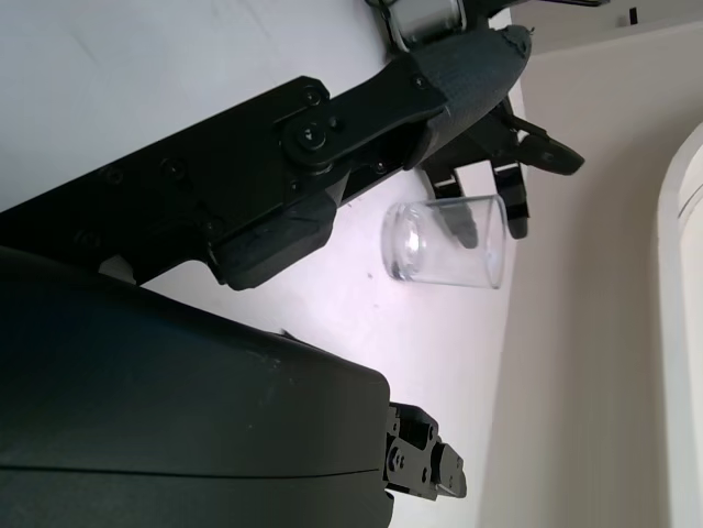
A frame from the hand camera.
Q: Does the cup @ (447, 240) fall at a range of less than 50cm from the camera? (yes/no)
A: yes
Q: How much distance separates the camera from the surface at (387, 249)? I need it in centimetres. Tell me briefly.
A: The surface at (387, 249) sits about 28.1cm away.
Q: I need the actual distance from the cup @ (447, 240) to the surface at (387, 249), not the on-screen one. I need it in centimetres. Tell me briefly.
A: My estimate is 5.0cm.
